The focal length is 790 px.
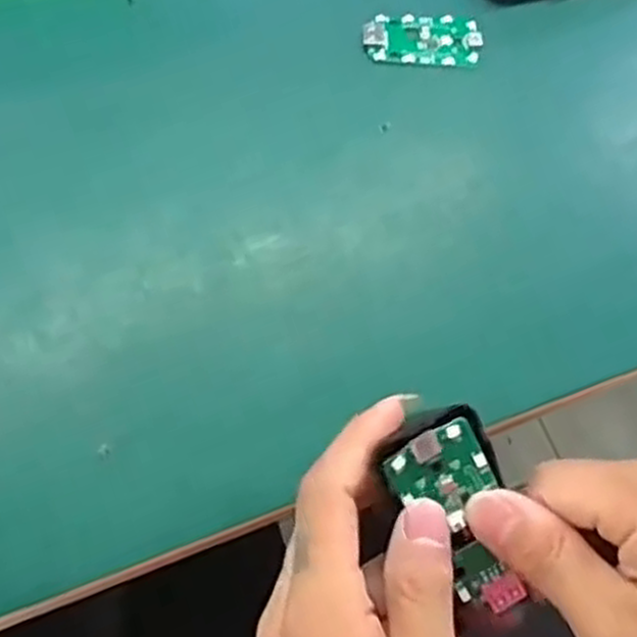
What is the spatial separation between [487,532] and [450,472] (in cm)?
2.2

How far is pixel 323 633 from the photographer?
0.242 metres

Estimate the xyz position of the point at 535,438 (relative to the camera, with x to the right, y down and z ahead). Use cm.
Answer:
(29.1, 15.8, 106.5)

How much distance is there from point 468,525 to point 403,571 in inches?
1.09

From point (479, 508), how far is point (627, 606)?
52mm

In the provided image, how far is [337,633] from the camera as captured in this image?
241 mm

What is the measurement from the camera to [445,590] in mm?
260

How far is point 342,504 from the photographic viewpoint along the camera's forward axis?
10.10 inches

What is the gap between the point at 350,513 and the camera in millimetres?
258

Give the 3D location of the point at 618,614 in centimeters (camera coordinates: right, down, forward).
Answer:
(9.1, 8.9, 24.5)

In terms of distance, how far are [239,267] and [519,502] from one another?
0.176 m

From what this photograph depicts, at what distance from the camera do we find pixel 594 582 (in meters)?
0.252

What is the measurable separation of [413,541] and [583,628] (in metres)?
0.057

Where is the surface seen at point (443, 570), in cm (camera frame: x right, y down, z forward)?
(4.1, 8.0, 26.2)

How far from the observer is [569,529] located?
260mm

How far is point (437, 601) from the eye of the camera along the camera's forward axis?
257mm

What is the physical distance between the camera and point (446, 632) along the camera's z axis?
0.254 m

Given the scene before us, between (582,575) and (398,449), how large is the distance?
2.72 inches
